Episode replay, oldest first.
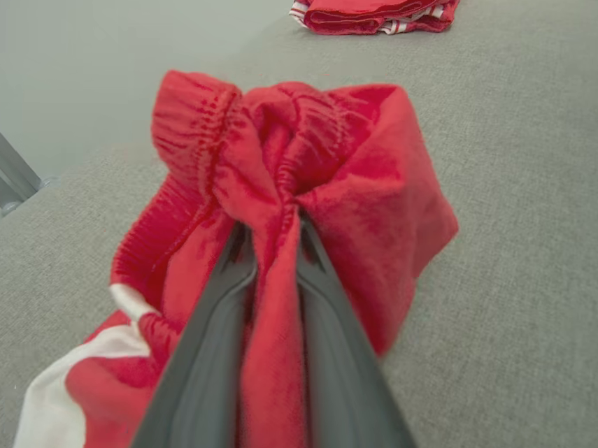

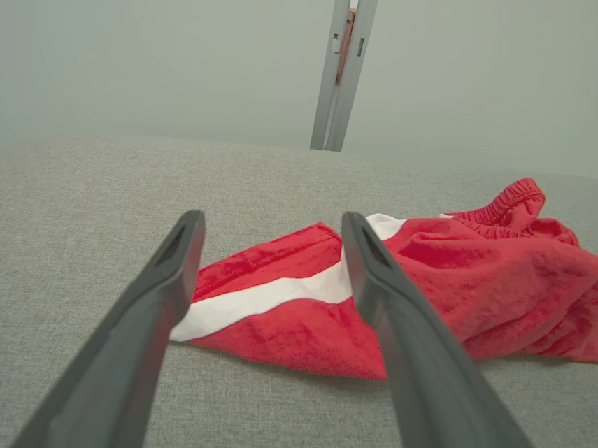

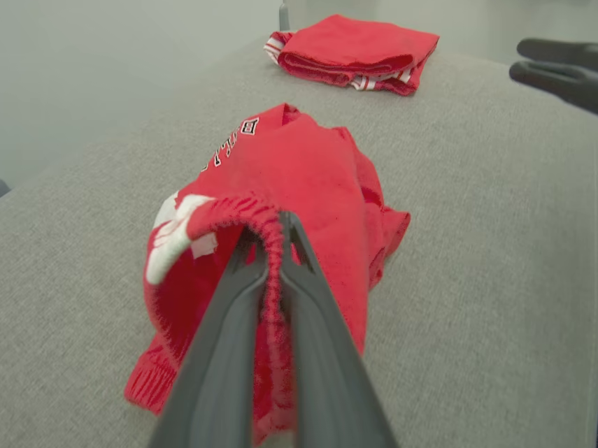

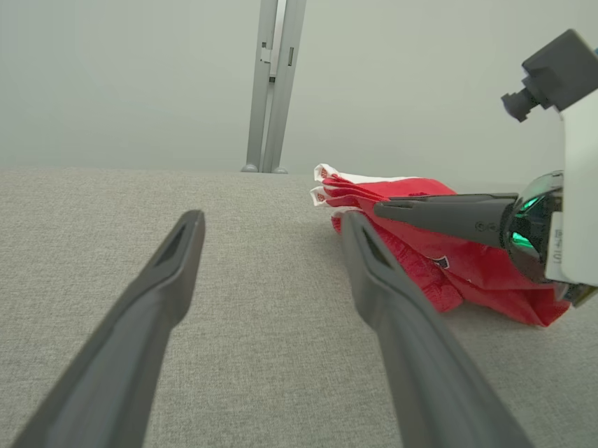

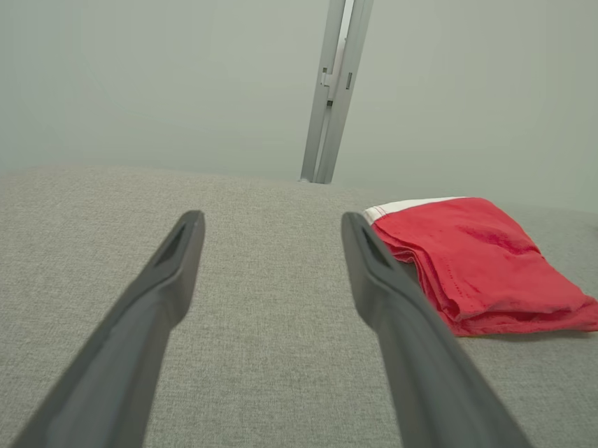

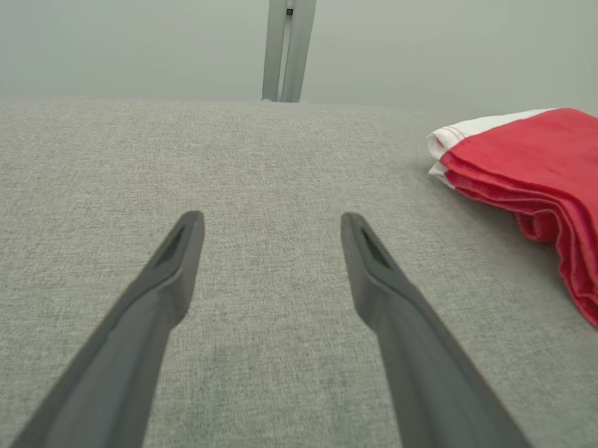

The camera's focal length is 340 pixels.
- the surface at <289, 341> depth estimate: 15.5 centimeters
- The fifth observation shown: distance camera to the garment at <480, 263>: 30.8 centimeters
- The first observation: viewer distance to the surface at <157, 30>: 65.8 centimeters
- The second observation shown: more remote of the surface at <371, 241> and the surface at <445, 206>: the surface at <445, 206>
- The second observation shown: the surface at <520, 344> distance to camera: 22.3 centimeters
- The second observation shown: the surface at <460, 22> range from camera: 71.5 centimeters
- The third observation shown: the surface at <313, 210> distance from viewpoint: 16.9 centimeters
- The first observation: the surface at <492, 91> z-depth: 28.9 centimeters
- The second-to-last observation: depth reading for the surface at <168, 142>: 76.9 centimeters
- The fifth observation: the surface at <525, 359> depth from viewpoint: 28.4 centimeters
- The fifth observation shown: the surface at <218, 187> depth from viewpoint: 44.8 centimeters
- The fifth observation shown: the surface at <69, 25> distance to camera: 61.5 centimeters
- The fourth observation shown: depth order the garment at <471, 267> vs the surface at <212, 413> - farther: the garment at <471, 267>
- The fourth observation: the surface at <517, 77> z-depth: 83.1 centimeters
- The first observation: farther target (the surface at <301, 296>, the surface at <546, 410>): the surface at <546, 410>
